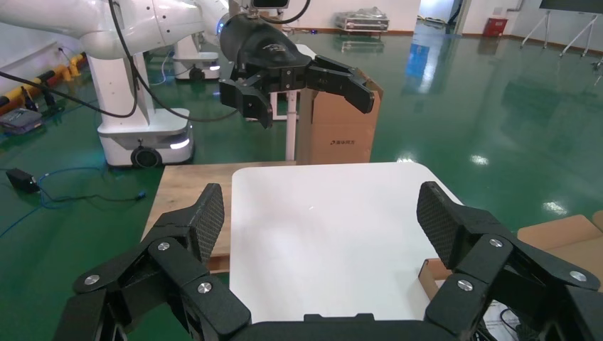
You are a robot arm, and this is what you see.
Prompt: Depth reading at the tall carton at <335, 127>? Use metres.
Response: 1.30 meters

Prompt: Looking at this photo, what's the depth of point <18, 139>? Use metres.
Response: 2.59 meters

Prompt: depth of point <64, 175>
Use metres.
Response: 2.16 meters

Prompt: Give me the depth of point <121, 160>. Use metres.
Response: 2.20 meters

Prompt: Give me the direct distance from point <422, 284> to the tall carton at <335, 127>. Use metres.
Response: 0.83 meters

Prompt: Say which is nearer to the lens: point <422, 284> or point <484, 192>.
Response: point <422, 284>

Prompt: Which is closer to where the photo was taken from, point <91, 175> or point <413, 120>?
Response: point <91, 175>

